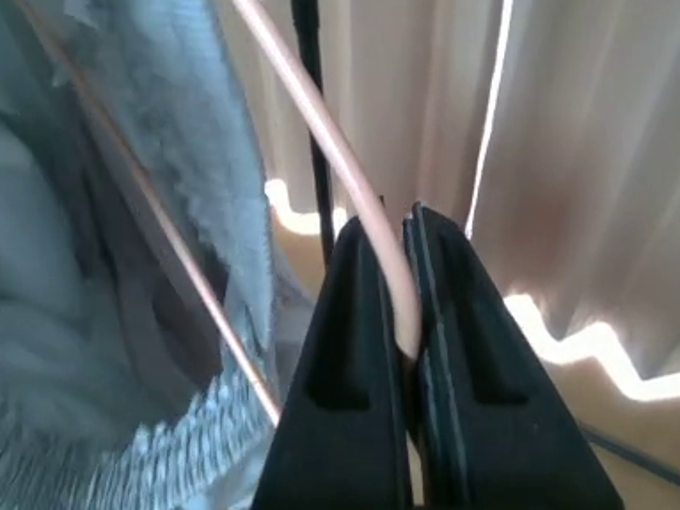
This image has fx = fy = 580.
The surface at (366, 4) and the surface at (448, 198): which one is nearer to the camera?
That would be the surface at (366, 4).

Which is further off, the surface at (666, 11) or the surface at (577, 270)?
The surface at (577, 270) is farther.

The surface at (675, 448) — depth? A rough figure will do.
That's 1016 mm.

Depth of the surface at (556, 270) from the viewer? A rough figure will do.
I'd estimate 1076 mm.

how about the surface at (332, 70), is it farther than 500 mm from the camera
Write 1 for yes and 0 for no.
1

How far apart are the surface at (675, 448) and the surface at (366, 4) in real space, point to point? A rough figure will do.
Around 920 mm, point to point.

